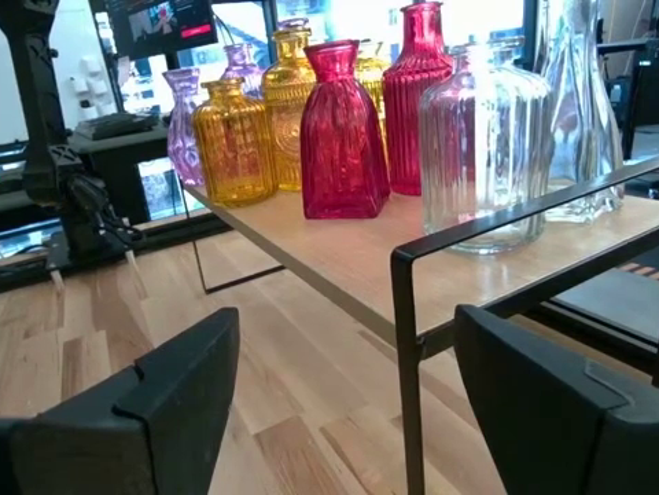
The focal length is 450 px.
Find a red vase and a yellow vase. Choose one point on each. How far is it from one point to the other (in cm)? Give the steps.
Red vase: at (345, 187), depth ≈ 29.4 cm
Yellow vase: at (232, 131), depth ≈ 34.5 cm
Difference in the image plane ≈ 9.7 cm
Depth difference = 34.5 - 29.4 = 5.1 cm
Total distance = √(difference in the image plane² + depth difference²) = √(9.7² + 5.1²) = 11.0 cm
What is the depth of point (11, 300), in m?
0.615
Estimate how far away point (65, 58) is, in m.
2.789
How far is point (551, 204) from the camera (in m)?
0.182
